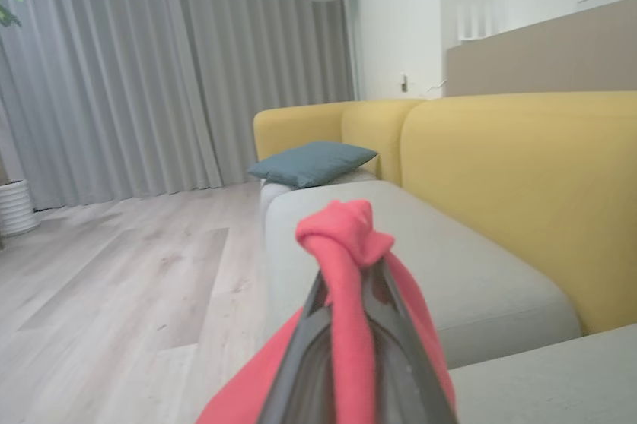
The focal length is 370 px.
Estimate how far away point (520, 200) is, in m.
0.872
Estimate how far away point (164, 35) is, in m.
3.131
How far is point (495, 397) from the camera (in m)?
0.427
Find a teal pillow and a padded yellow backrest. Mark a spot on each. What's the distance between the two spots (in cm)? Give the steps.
Teal pillow: pixel (312, 164), depth ≈ 168.0 cm
Padded yellow backrest: pixel (606, 181), depth ≈ 63.6 cm
Gap across the image ≈ 65.3 cm
Depth gap = 168.0 - 63.6 = 104.4 cm
Straight-line distance = √(gap across the image² + depth gap²) = √(65.3² + 104.4²) = 123.1 cm
